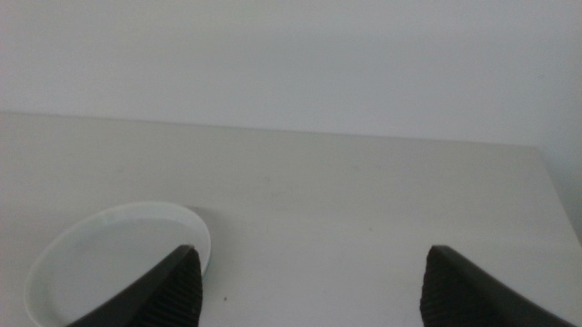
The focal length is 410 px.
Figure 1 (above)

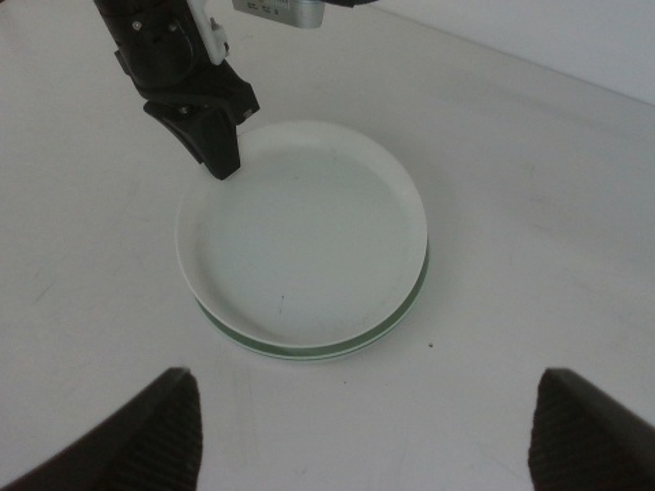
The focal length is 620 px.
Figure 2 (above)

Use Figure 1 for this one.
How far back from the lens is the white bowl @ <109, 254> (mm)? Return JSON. {"value_mm": 470}
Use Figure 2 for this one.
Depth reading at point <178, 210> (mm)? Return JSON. {"value_mm": 485}
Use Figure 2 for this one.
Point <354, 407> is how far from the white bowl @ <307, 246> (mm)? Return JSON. {"value_mm": 136}
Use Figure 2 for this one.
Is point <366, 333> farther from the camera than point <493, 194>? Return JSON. {"value": false}
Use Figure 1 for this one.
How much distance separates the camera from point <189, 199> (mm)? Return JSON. {"value_mm": 554}
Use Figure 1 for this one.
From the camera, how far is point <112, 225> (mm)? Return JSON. {"value_mm": 504}
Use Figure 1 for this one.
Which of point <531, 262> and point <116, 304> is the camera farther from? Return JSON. {"value": "point <531, 262>"}
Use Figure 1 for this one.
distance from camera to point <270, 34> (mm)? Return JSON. {"value_mm": 606}
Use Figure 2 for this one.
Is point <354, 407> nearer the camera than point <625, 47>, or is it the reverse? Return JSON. {"value": "point <354, 407>"}
